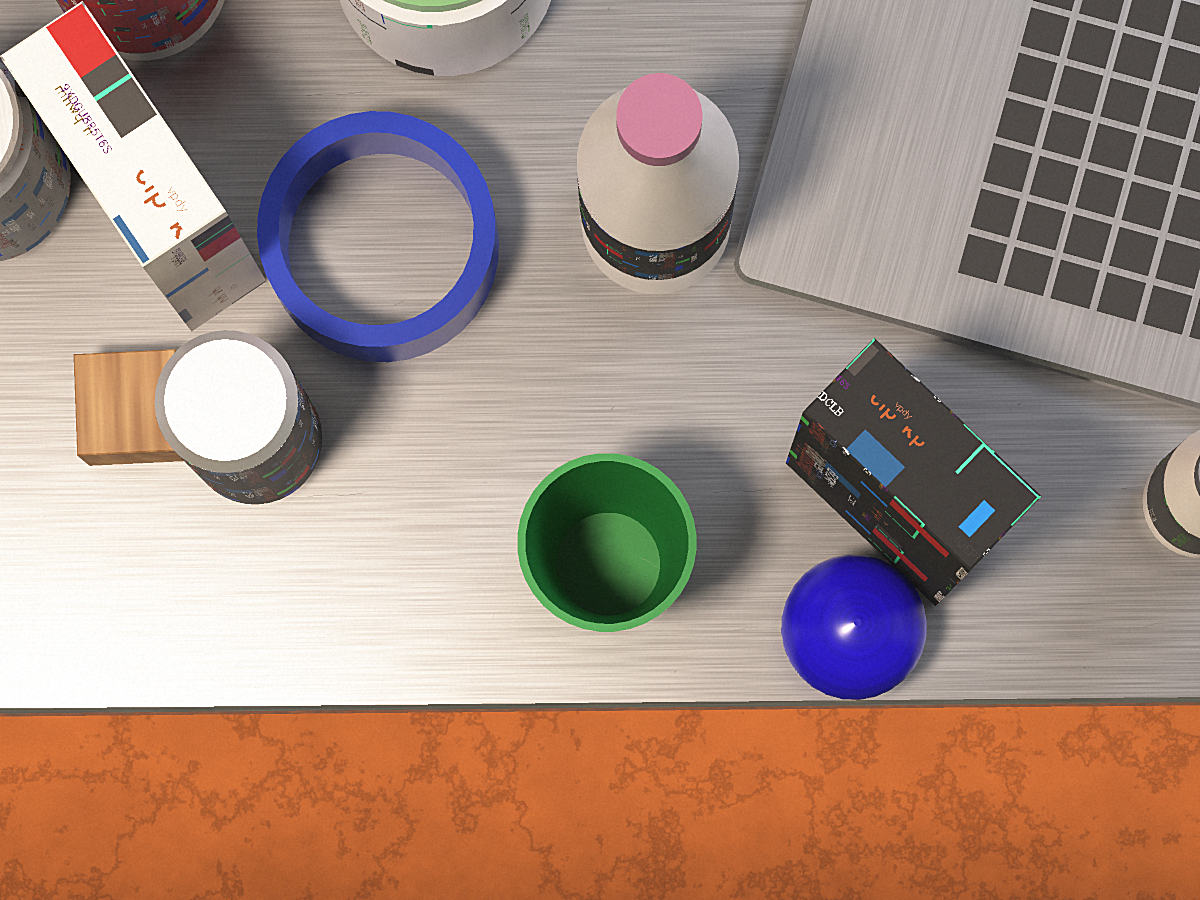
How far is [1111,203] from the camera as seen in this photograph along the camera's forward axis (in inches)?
68.46

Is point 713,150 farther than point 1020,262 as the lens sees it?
No

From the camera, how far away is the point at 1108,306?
1.74 metres

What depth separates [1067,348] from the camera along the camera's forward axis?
5.689 ft

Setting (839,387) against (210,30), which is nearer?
(839,387)

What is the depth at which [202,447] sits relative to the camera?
5.281ft

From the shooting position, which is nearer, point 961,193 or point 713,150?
point 713,150

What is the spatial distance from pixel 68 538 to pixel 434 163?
8.21 inches

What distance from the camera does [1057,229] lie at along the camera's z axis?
1.74 meters

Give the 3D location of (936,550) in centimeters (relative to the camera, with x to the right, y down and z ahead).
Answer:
(12.2, 3.6, 158.5)

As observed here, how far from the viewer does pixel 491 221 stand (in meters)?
1.71

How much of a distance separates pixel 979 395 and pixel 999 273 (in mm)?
49

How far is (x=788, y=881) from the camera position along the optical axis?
256.8 centimetres

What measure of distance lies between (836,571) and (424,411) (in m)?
0.18

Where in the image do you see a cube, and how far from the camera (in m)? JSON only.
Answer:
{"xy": [119, 408], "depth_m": 1.706}

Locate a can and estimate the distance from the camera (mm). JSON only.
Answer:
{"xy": [238, 417], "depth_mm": 1611}

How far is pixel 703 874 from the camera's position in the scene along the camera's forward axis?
8.427 ft

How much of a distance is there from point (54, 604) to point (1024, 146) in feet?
1.40

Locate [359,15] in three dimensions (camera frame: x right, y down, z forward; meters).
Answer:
(-0.093, -0.168, 1.695)
